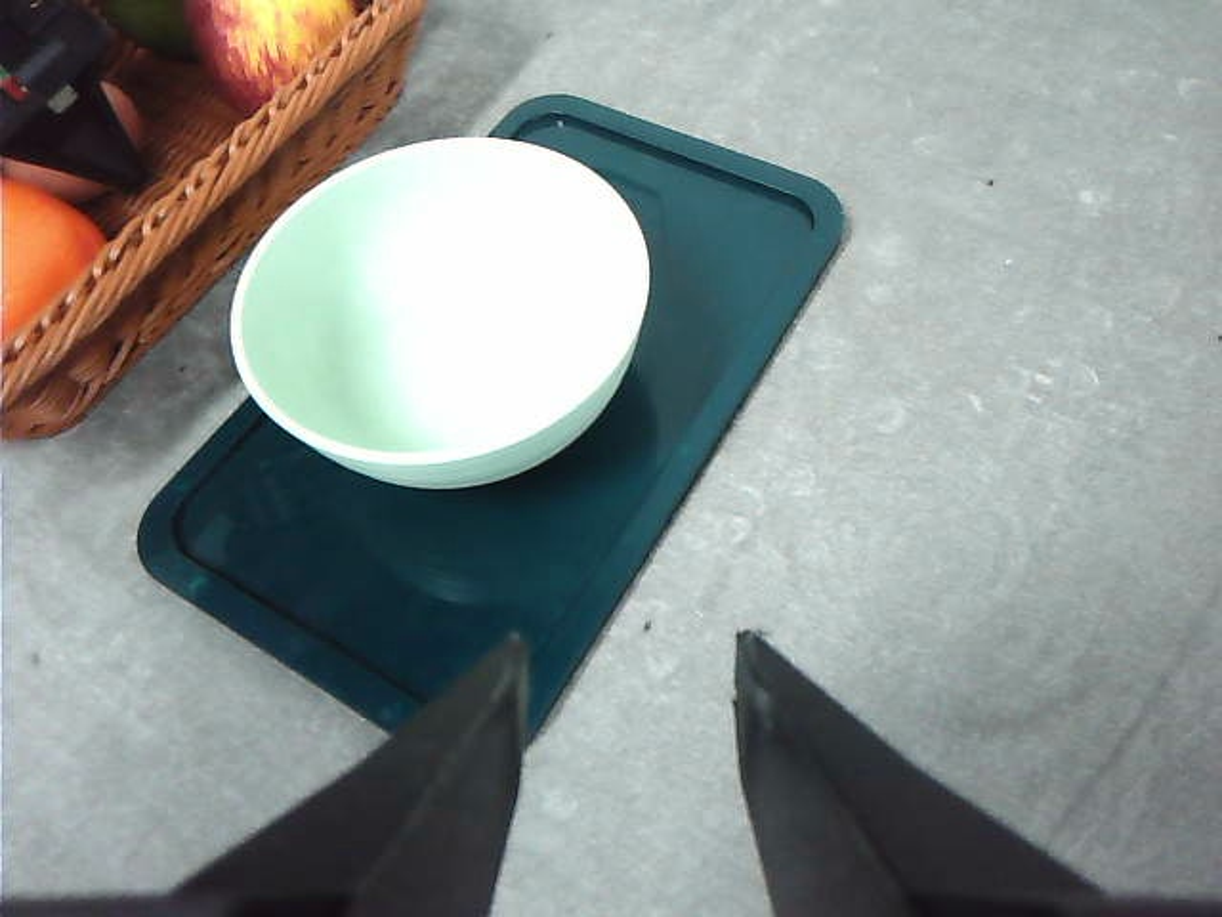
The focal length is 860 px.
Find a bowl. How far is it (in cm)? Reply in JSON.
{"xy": [443, 295], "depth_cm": 32.6}
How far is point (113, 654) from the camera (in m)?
0.288
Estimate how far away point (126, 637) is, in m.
0.291
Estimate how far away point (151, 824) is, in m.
0.261
